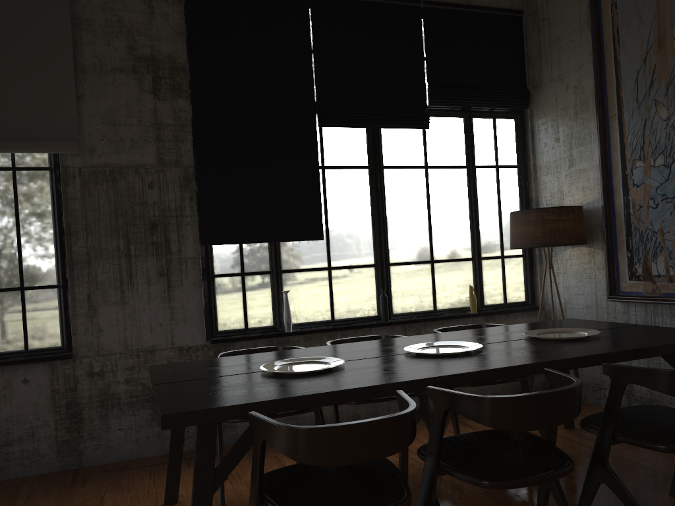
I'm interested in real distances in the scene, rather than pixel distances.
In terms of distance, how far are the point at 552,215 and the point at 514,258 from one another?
3.78 feet

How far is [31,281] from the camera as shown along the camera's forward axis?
5.08 meters

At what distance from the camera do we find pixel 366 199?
20.1 ft

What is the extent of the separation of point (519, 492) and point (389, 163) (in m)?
3.56

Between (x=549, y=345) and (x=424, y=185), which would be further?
(x=424, y=185)

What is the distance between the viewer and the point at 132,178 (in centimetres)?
527

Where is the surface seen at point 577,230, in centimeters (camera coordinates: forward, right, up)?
(570, 234, 40)

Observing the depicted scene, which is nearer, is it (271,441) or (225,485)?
(271,441)

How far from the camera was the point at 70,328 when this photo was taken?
515cm

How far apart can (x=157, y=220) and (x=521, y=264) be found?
4068 millimetres

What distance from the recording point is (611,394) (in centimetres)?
319

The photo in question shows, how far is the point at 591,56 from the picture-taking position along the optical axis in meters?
5.84

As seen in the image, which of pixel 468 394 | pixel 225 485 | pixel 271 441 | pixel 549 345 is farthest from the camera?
pixel 225 485

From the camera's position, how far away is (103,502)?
428 centimetres

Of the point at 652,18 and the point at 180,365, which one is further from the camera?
the point at 652,18

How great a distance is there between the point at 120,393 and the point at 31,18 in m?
3.31

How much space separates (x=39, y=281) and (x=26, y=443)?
4.52 ft

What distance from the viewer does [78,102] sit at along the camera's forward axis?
16.8ft

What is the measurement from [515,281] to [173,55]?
172 inches

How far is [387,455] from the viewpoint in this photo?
2418 millimetres

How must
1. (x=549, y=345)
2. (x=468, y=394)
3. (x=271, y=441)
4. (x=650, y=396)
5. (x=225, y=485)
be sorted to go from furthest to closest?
(x=650, y=396) > (x=225, y=485) > (x=549, y=345) > (x=468, y=394) > (x=271, y=441)

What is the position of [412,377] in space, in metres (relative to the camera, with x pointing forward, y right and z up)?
(3.11, 0.40, -0.56)

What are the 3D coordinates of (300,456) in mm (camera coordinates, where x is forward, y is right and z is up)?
(2340, -147, -742)
